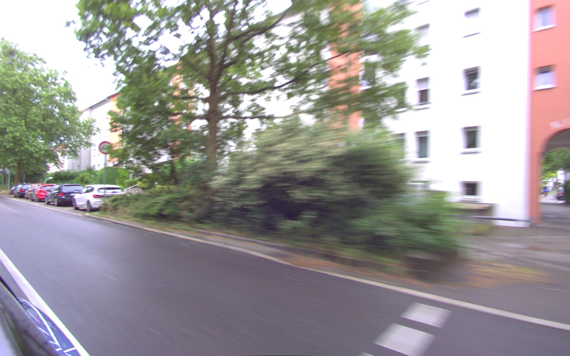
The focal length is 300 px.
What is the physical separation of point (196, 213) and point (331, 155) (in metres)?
4.48

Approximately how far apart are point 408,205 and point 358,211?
94cm

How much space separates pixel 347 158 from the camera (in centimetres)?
551

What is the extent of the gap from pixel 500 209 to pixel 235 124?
12.2 meters

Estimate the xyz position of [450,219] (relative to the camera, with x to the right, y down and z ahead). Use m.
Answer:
(2.88, 0.70, 5.03)

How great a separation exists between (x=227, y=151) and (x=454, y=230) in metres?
9.89

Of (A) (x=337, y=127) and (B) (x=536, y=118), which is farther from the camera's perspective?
(B) (x=536, y=118)

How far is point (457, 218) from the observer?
4490 mm

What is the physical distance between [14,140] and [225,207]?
39683 mm

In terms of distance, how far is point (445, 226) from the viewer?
17.6ft

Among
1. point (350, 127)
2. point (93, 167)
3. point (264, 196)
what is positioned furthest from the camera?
point (93, 167)

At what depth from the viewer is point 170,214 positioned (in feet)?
29.9

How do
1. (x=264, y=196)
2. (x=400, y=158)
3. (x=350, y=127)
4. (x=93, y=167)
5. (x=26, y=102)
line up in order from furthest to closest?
(x=93, y=167) → (x=26, y=102) → (x=264, y=196) → (x=350, y=127) → (x=400, y=158)

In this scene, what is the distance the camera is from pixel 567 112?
12691mm

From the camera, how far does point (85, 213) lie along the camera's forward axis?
50.9 feet

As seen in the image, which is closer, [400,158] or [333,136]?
[400,158]

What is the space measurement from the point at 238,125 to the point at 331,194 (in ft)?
29.6

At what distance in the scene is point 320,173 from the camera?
17.9 feet

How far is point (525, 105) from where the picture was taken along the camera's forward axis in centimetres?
1228

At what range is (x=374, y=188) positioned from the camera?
5.56 m

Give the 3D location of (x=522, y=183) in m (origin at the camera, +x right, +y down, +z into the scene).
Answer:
(9.97, 0.26, 12.24)

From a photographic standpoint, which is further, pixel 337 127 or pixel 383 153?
pixel 337 127

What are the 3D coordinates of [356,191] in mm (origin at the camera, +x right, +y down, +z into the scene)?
(1398, 264, 5440)
